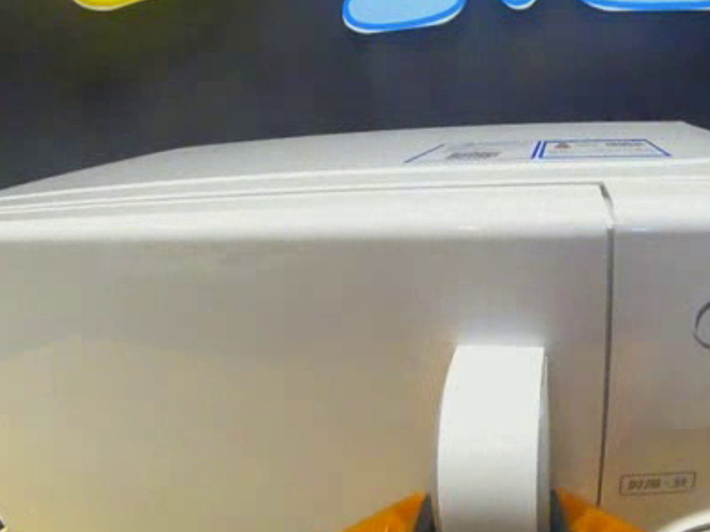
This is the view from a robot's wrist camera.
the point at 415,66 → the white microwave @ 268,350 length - 42.5 cm.
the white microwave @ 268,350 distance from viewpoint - 12.9 cm.
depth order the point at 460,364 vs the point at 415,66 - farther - The point at 415,66.
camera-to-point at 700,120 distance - 40.1 cm.
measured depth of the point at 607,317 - 10.2 cm.
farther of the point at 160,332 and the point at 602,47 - The point at 602,47.
